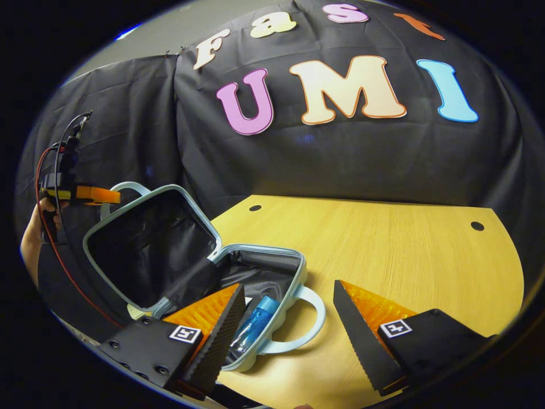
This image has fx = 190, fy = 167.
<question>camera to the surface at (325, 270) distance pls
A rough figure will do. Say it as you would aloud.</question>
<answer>thirty-seven centimetres</answer>
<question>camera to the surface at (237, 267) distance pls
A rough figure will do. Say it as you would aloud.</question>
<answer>forty-five centimetres</answer>
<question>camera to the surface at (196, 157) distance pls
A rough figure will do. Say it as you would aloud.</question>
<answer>eighty-nine centimetres</answer>
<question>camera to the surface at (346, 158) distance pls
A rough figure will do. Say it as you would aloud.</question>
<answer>fifty-eight centimetres</answer>
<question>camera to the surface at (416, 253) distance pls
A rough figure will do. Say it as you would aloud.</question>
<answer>thirty-two centimetres</answer>
